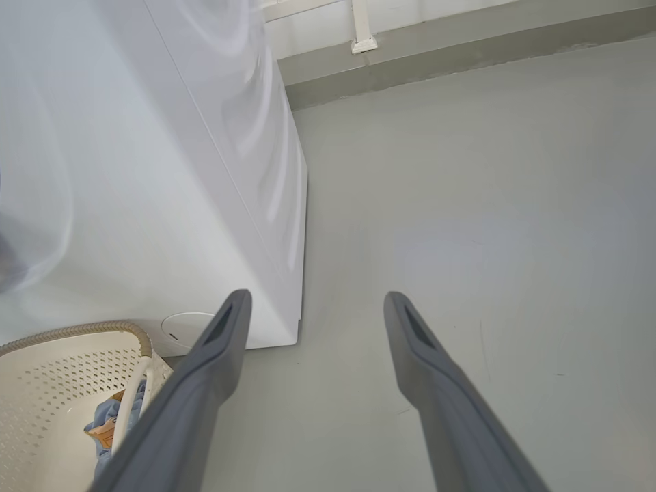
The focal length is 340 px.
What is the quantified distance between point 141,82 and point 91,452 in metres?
0.46

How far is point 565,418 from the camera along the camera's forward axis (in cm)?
33.1

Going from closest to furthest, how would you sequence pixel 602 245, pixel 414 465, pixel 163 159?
pixel 163 159
pixel 414 465
pixel 602 245

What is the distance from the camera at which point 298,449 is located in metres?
0.36

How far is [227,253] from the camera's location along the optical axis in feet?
0.96

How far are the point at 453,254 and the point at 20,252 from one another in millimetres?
507

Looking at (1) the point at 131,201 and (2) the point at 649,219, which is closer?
(1) the point at 131,201

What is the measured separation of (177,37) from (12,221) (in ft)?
0.74

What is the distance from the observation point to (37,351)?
0.39 meters

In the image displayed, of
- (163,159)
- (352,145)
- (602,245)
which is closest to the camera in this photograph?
(163,159)

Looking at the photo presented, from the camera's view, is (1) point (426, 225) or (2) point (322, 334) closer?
(2) point (322, 334)

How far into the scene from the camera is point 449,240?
50.5cm

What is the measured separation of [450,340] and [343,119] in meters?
0.58

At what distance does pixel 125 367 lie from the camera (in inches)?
16.45

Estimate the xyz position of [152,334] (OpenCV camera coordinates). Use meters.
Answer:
(-0.213, 0.108, 0.399)

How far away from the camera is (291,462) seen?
0.35 meters

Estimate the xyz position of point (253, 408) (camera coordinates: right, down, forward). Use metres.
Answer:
(-0.088, 0.193, 0.400)

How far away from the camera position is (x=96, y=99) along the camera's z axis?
19.4cm

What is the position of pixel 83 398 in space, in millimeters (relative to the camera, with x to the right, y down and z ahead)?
(-340, 212, 447)

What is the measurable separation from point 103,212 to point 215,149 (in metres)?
0.10

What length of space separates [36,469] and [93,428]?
7.92 inches

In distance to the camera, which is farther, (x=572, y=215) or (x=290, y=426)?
(x=572, y=215)

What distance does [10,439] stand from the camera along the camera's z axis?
1.278 feet
